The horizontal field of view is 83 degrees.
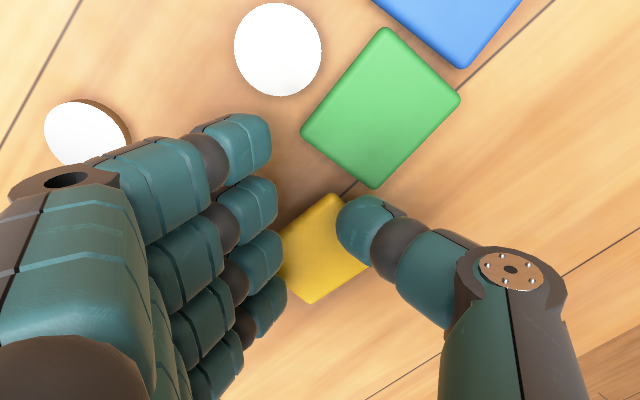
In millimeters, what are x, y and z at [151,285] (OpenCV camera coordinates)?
(-47, 24, 100)

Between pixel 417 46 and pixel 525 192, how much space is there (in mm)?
99

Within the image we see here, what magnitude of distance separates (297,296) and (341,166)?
0.094 meters

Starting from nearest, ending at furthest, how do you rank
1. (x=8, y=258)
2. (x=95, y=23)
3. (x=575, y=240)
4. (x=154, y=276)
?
(x=8, y=258), (x=154, y=276), (x=95, y=23), (x=575, y=240)

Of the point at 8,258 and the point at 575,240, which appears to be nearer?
the point at 8,258

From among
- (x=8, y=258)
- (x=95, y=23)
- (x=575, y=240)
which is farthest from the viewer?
(x=575, y=240)

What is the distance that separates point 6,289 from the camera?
54mm

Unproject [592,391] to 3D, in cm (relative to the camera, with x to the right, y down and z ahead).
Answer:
(119.7, 84.1, 157.9)

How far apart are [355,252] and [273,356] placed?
13.7 cm

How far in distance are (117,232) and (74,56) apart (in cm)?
12.5

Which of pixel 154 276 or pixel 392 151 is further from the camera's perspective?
pixel 392 151

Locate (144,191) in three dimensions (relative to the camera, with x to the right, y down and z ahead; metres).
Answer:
(-0.048, -0.002, 0.099)

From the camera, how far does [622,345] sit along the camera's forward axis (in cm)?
143.5

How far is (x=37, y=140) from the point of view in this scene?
17.2cm

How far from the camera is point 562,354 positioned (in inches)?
3.47

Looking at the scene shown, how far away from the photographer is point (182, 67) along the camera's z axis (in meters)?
0.157

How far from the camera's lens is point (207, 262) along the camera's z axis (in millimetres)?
127

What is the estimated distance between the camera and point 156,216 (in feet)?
0.341

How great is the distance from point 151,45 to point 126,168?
8.2 cm

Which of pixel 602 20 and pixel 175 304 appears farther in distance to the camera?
pixel 602 20

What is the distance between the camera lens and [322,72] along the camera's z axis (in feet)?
0.524

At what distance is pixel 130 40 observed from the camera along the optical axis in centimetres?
15.2

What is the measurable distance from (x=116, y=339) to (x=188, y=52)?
0.133 m
